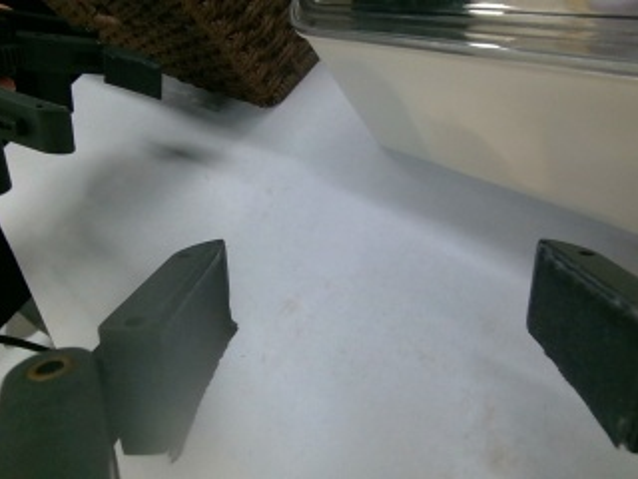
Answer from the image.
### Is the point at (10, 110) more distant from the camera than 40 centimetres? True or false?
False.

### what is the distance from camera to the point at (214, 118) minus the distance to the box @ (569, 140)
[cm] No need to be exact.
Along the depth axis, the point at (214, 118) lies beyond the box @ (569, 140) by 21 centimetres.

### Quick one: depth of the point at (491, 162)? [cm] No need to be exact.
By my estimate, the point at (491, 162) is 16 centimetres from the camera.

